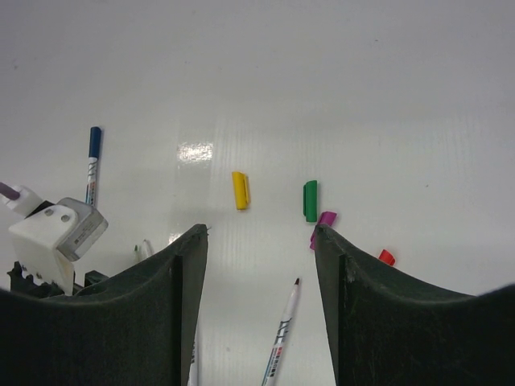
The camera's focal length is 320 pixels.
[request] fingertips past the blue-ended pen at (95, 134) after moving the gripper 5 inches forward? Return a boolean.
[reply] False
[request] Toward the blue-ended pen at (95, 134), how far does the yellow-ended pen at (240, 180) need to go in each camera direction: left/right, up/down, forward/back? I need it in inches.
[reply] Left: 7.7 inches; up: 2.5 inches; forward: 2.7 inches
